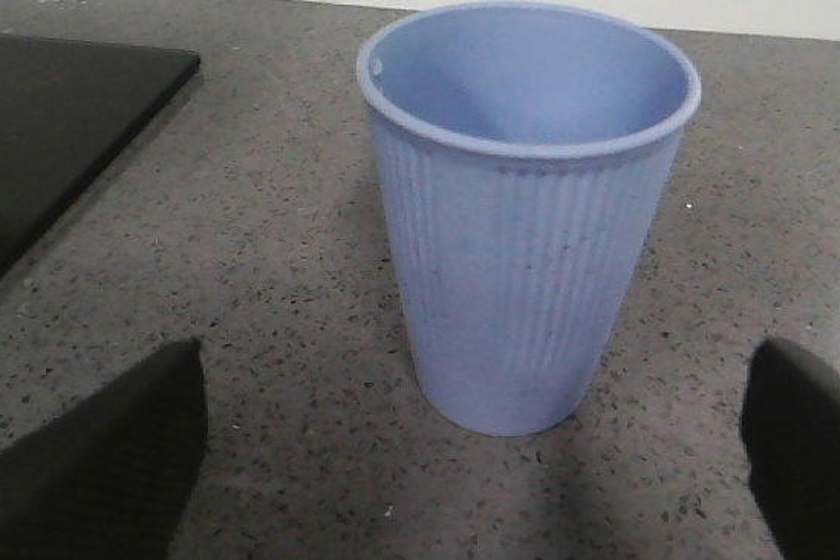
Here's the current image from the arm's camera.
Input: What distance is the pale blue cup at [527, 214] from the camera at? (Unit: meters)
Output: I'd estimate 0.156 meters.
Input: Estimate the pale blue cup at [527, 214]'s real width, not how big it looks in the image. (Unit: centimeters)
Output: Looks like 6.7 centimeters.
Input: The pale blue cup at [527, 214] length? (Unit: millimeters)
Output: Estimated 114 millimeters.
